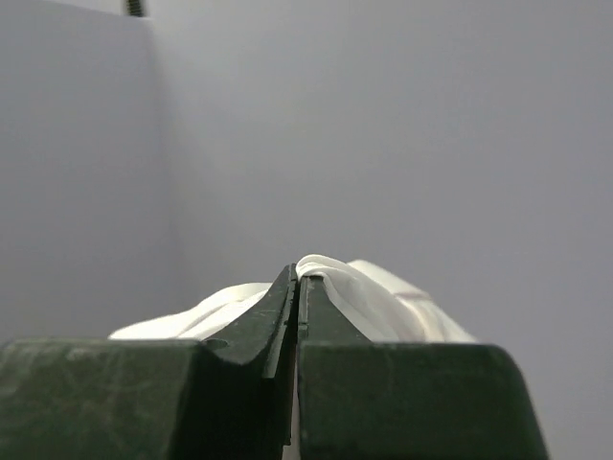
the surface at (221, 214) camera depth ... 74.0 cm
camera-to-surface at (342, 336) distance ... 8.0 cm
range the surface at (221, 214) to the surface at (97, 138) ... 25.2 cm
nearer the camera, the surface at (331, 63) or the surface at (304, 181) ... the surface at (331, 63)
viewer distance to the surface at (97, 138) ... 65.3 cm
